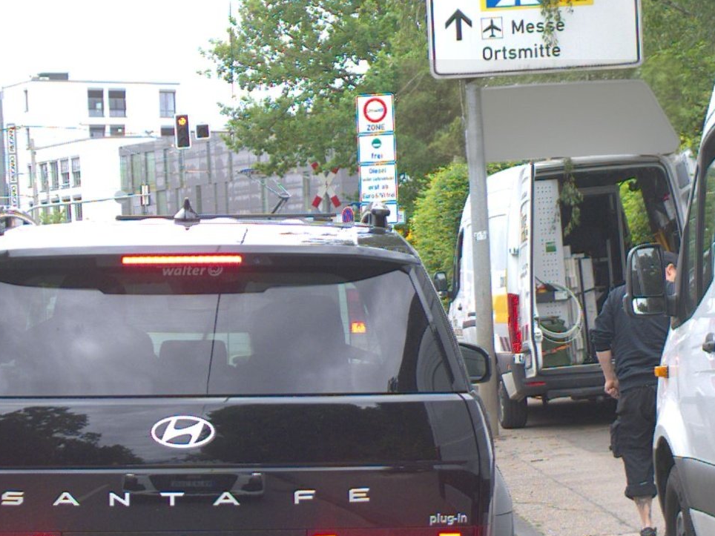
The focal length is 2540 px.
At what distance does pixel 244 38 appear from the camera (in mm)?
63744

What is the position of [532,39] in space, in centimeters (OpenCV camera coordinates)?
(165, -214, 2411)

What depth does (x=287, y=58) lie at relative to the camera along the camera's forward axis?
63.2 m

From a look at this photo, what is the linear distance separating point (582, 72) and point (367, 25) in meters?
39.6

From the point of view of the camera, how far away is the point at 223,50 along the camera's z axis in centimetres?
6358

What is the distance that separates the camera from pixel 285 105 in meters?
68.7

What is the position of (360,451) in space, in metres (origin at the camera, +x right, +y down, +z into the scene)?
(0.01, 0.48, 6.63)

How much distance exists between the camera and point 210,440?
6.52 metres

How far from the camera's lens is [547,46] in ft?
79.1

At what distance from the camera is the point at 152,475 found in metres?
6.43

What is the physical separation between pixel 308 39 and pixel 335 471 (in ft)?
202

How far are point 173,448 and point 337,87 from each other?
188ft

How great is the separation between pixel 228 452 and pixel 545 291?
57.1ft

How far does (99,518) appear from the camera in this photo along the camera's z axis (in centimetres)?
664

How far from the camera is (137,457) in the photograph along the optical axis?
6623 millimetres

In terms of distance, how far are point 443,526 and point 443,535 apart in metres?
0.03

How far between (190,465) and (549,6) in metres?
17.7

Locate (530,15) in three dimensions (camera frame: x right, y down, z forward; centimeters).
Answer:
(164, -237, 2412)
